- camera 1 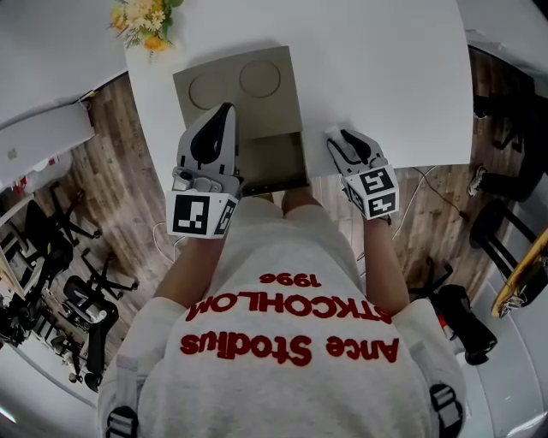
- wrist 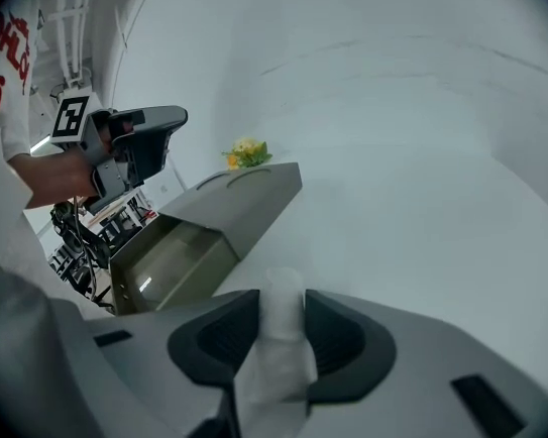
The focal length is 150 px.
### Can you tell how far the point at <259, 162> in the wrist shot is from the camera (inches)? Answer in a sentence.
The image puts the point at <259, 162> in the wrist shot at a depth of 19.2 in.

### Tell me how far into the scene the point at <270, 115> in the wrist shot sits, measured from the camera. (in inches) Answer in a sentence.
In camera coordinates, the point at <270, 115> in the wrist shot has a depth of 19.2 in.

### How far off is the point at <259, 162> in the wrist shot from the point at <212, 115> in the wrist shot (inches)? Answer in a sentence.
Measured point to point, the point at <212, 115> in the wrist shot and the point at <259, 162> in the wrist shot are 15.5 in apart.

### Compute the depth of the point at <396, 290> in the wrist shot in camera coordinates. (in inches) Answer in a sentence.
Measured from the camera, the point at <396, 290> in the wrist shot is 4.3 in away.

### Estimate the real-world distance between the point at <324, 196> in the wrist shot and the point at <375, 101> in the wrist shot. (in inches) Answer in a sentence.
The straight-line distance between the point at <324, 196> in the wrist shot and the point at <375, 101> in the wrist shot is 13.2 in.

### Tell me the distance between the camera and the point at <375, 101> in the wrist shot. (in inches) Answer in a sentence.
Relative to the camera, the point at <375, 101> in the wrist shot sits at a depth of 11.8 in.

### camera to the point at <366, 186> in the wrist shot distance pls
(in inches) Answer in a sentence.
The point at <366, 186> in the wrist shot is at a depth of 9.5 in.

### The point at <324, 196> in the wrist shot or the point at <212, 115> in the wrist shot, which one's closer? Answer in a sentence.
Of the point at <212, 115> in the wrist shot and the point at <324, 196> in the wrist shot, the lower depth value goes to the point at <324, 196> in the wrist shot.

